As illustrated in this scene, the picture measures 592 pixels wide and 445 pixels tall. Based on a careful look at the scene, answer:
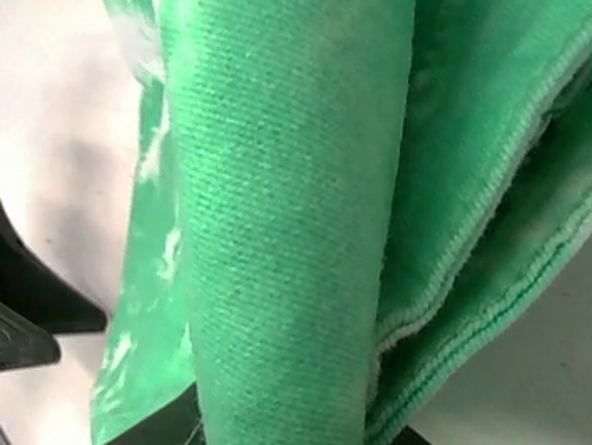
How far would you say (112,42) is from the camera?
468 millimetres

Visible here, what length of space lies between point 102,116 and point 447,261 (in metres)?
0.426

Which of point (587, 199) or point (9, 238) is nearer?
point (587, 199)

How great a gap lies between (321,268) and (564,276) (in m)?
0.142

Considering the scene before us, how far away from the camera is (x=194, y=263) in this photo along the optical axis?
0.074m

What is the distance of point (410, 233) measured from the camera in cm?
8.9

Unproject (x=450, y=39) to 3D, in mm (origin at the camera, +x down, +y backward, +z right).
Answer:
(-27, -100, 23)

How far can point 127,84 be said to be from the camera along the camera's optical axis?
444 mm

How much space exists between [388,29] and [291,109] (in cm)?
1.7

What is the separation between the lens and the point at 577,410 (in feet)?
0.599

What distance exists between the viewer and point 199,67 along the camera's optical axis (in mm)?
72

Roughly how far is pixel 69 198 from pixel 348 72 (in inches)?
18.99

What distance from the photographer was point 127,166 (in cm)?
43.8

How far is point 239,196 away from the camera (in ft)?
0.234

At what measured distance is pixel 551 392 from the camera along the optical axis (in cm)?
19.0

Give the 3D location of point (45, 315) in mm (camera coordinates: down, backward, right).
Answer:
(62, -437, -166)

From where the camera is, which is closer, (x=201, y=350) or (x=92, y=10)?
(x=201, y=350)

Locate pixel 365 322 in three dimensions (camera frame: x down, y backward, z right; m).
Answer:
(0.012, -0.076, 0.008)

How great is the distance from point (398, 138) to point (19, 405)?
0.612 m
